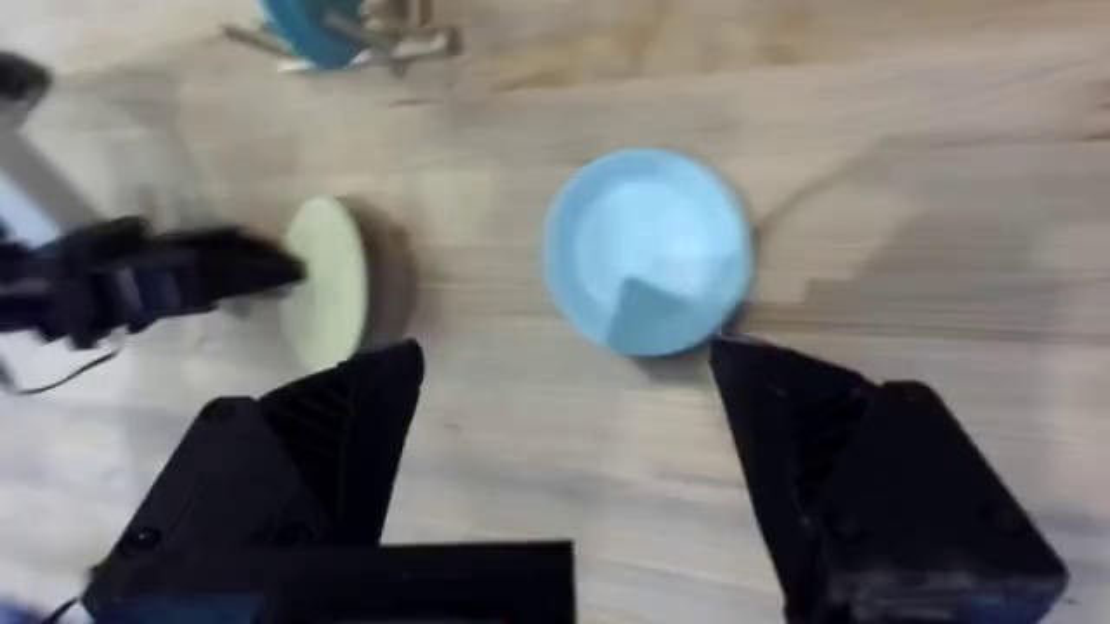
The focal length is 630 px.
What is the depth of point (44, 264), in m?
0.36
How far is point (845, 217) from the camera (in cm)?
31.6
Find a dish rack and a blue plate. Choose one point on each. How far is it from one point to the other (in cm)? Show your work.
Dish rack: at (370, 26), depth ~ 36.7 cm
Blue plate: at (647, 248), depth ~ 34.8 cm
Difference across the image ~ 20.5 cm
Depth difference = 36.7 - 34.8 = 1.9 cm
Straight-line distance = sqrt(difference across the image**2 + depth difference**2) = sqrt(20.5**2 + 1.9**2) = 20.6 cm
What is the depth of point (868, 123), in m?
0.31
